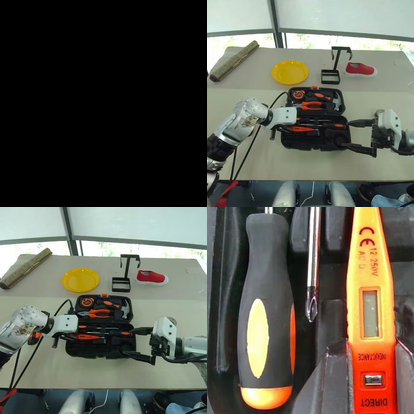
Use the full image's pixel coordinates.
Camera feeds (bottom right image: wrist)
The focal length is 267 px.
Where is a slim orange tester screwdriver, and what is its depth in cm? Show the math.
Position in the image: (366, 272)
Edges: (347, 309), (394, 307)
Apparent size = sqrt((394 - 347)^2 + (309 - 307)^2) = 47 px
True size ≈ 1.7 cm
Distance = focal length * true size / apparent size = 267 * 1.7 / 47 = 9.7 cm
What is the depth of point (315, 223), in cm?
11.2
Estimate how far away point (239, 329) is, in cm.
10.8
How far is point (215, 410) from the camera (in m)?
0.102
